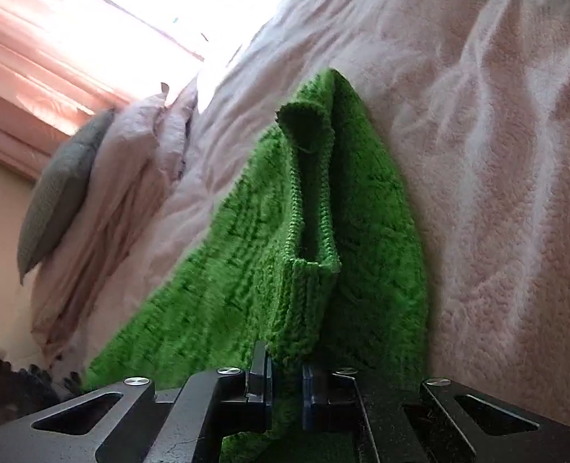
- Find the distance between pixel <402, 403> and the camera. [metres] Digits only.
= 0.081
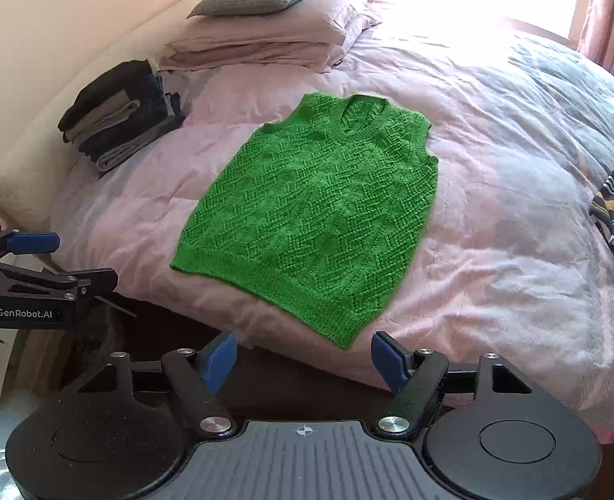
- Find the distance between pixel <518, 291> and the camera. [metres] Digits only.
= 0.386
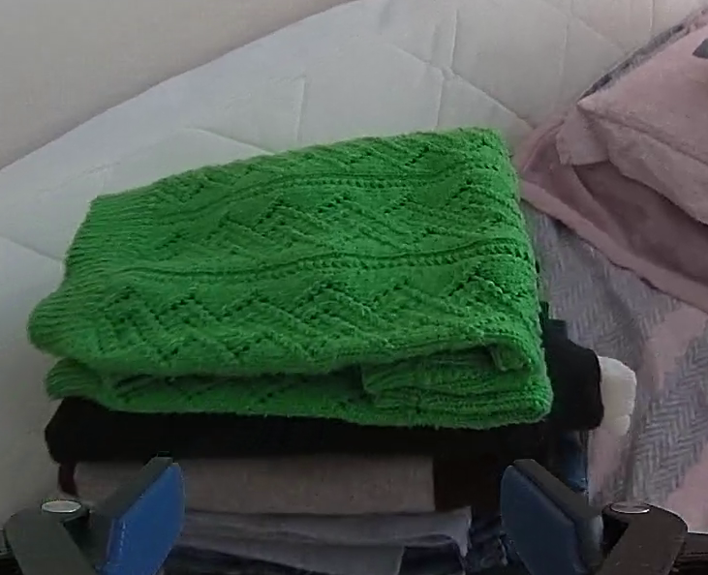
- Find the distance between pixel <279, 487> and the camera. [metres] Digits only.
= 0.386
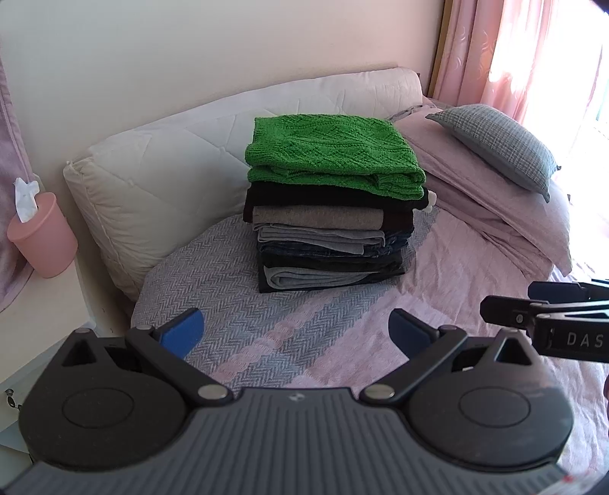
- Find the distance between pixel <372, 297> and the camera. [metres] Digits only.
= 0.571
